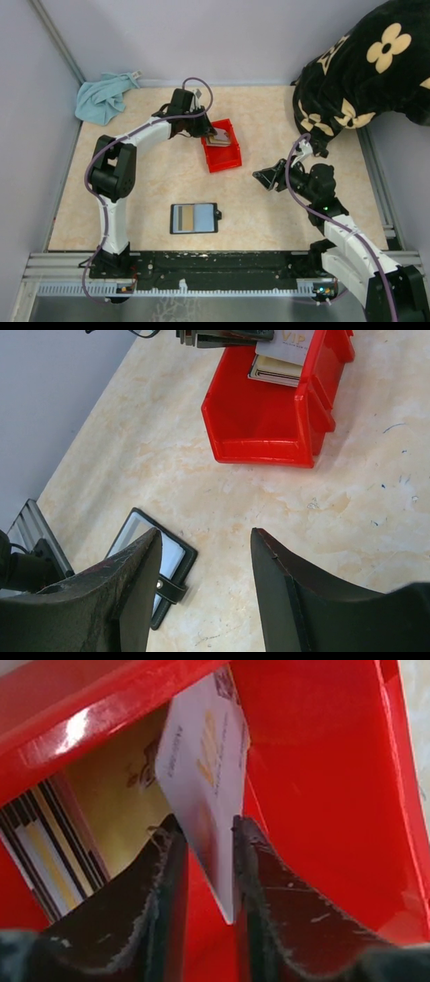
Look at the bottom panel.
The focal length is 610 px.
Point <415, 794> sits 7 inches from the camera.
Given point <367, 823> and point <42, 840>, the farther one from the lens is point <367, 823>.
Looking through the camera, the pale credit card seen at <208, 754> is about 6 inches away.
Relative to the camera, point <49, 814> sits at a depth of 6 inches.
